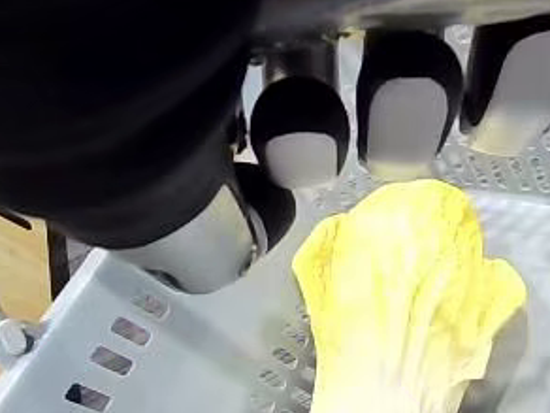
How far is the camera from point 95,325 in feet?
0.802

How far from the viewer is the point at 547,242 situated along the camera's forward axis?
0.330m

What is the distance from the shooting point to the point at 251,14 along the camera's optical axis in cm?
6.9

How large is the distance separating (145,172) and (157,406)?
8.43 inches

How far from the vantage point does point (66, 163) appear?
6.9 cm

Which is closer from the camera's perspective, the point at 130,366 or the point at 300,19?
the point at 300,19

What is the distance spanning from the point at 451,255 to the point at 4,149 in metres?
0.226

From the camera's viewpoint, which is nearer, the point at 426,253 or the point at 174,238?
the point at 174,238

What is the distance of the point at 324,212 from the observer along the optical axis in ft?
1.028

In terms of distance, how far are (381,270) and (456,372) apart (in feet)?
0.179

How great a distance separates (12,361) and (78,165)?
0.188m

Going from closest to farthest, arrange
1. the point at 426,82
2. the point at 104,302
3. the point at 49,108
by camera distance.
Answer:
the point at 49,108
the point at 426,82
the point at 104,302

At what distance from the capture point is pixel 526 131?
105mm

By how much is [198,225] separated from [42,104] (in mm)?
46

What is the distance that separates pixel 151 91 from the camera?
6.4 centimetres

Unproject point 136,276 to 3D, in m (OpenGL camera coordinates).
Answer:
(-0.060, -0.030, -0.251)

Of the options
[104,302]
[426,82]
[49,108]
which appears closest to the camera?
[49,108]

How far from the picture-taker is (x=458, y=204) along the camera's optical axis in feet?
0.881

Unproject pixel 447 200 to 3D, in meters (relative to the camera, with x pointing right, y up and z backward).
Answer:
(0.083, 0.003, -0.270)

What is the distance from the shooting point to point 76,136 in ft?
0.216

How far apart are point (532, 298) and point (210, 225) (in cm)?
26.8

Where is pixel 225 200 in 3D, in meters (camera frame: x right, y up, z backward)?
(-0.009, 0.001, -0.103)

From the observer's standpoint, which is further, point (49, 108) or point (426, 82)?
point (426, 82)
